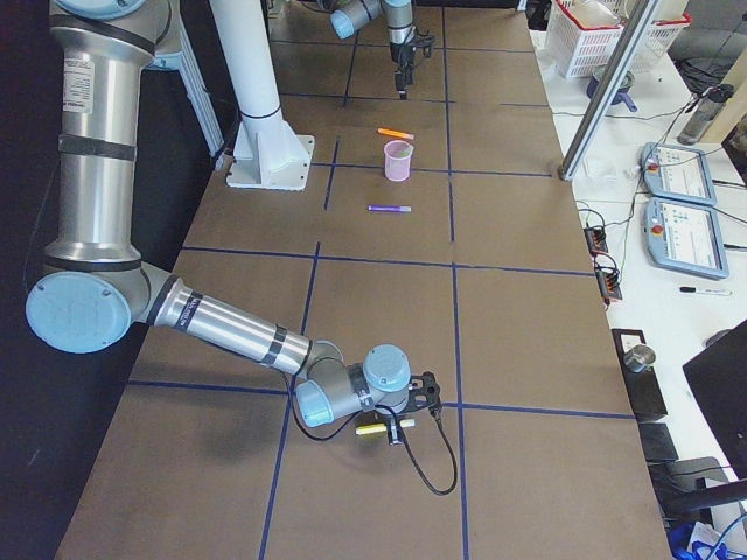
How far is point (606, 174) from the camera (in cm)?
160.1
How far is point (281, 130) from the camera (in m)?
1.347
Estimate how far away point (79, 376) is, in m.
1.007
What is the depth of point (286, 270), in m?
1.226
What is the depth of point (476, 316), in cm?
114.6
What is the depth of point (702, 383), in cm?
96.2
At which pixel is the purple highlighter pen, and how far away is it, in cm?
(372, 207), 136.4 cm
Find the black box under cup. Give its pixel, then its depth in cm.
(643, 389), 106.7 cm
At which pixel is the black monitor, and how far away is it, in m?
(717, 376), 0.910 m
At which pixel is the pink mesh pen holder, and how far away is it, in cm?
(397, 158), 138.7 cm
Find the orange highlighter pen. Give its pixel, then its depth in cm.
(405, 135), 157.2 cm
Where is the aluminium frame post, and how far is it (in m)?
(636, 19), 1.028 m
